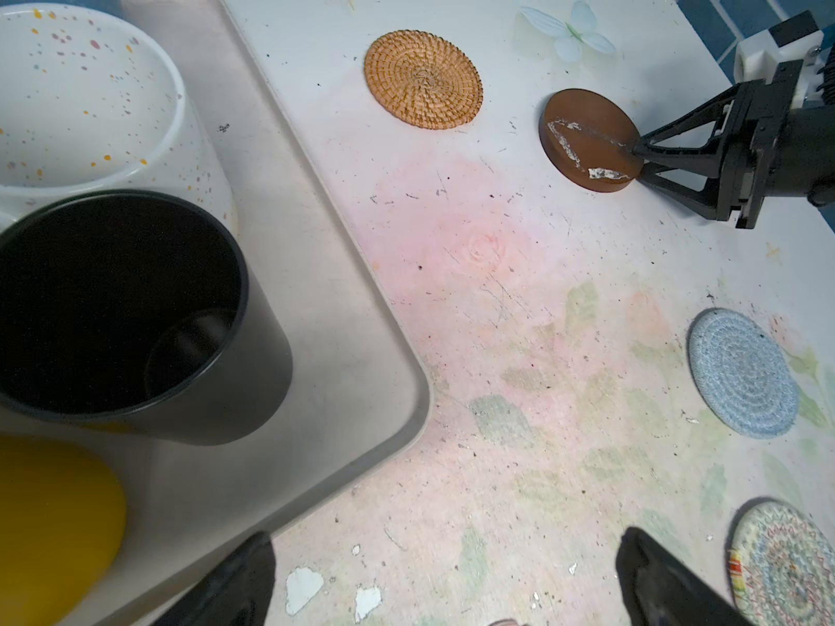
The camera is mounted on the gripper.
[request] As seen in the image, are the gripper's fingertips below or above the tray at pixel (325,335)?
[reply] below
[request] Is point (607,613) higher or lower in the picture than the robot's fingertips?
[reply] lower
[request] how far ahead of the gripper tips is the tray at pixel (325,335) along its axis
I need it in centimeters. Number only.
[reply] 14.6
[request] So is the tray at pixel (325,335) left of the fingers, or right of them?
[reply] left
